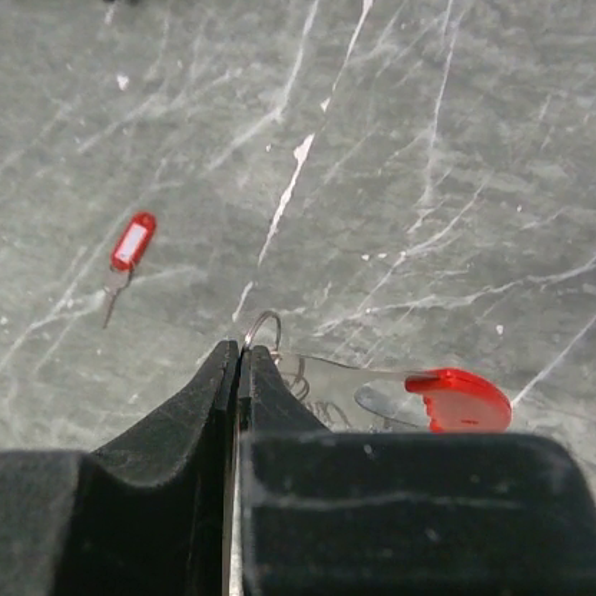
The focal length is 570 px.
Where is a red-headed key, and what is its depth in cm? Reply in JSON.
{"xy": [129, 250], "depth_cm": 42.8}
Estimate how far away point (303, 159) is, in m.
0.399
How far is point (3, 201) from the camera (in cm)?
48.9
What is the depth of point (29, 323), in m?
0.454
